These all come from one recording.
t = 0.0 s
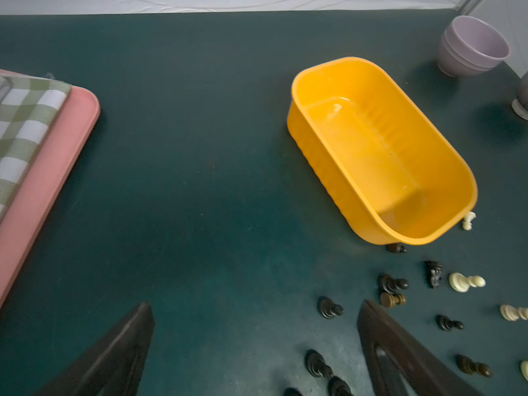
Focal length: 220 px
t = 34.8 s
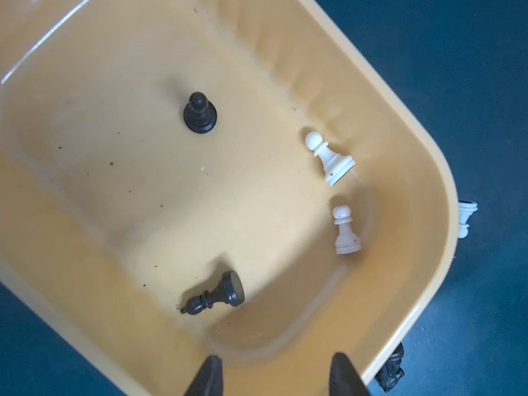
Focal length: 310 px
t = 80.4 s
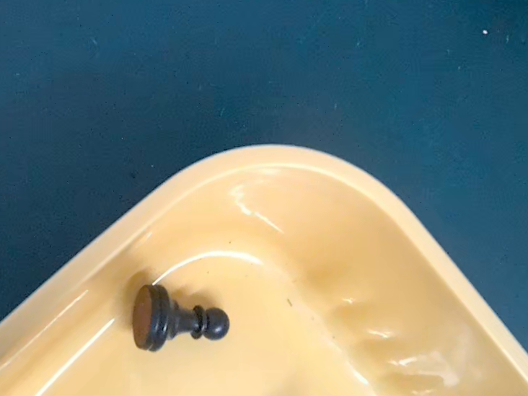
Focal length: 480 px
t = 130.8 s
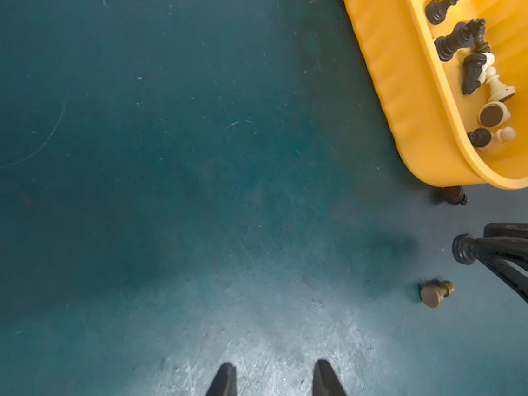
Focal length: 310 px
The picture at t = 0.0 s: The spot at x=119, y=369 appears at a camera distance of 7.5cm.
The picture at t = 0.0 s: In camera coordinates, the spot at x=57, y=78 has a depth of 29.2cm.
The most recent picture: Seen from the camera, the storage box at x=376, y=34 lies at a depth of 22.2cm.
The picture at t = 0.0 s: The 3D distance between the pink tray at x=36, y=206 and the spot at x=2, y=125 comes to 11.0cm.
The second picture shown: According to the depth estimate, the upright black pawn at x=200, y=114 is 17.2cm from the camera.
